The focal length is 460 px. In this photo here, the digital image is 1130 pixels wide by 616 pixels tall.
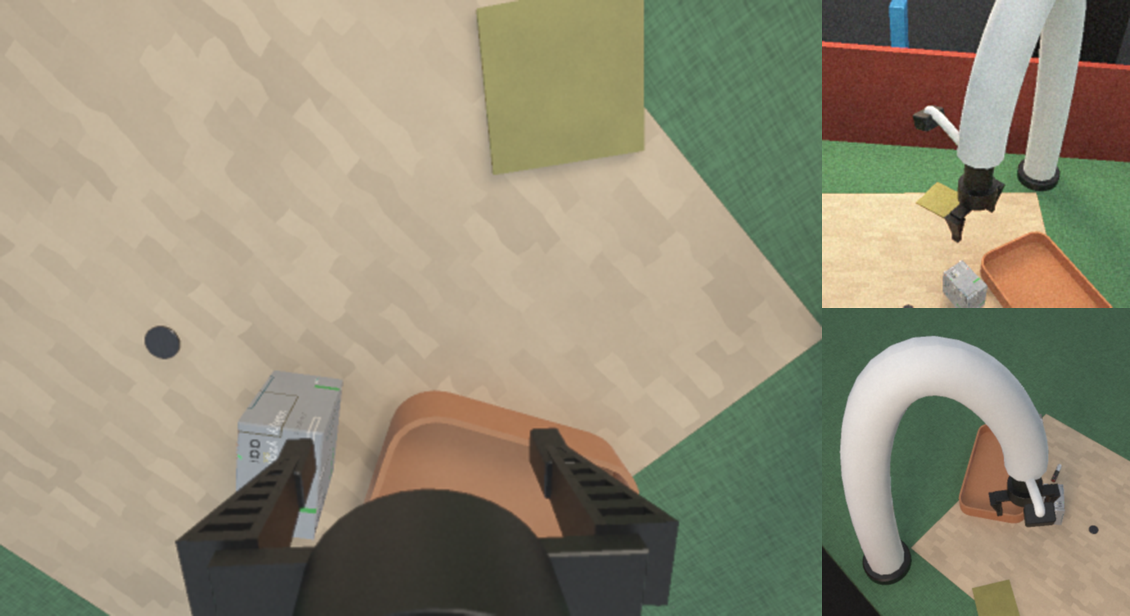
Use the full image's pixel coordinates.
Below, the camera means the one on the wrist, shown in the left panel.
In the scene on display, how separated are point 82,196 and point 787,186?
347 mm

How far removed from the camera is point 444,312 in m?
0.246

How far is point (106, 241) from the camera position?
9.40 inches

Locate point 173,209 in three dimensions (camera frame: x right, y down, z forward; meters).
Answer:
(-0.120, -0.050, 0.233)

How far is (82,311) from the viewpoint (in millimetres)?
251

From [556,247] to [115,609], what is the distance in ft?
1.219

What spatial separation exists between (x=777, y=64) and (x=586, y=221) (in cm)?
10.5

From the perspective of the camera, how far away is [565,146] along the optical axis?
217mm

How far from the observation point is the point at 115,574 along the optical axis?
30.6 cm

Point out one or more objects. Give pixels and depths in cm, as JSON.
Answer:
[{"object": "tile", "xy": [562, 80], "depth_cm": 20.8}, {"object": "box", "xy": [283, 420], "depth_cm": 21.3}, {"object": "coin", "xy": [162, 342], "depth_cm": 25.3}]

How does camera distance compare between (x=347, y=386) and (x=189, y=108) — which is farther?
(x=347, y=386)

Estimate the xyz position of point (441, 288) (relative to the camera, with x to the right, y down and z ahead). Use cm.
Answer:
(1.6, -1.1, 24.2)

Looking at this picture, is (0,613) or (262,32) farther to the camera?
(0,613)

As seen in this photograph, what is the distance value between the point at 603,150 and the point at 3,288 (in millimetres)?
316

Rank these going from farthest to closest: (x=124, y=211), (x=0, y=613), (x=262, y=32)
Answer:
(x=0, y=613)
(x=124, y=211)
(x=262, y=32)

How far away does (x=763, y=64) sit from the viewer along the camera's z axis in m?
0.208

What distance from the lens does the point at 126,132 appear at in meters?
0.222

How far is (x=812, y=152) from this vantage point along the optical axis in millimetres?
219
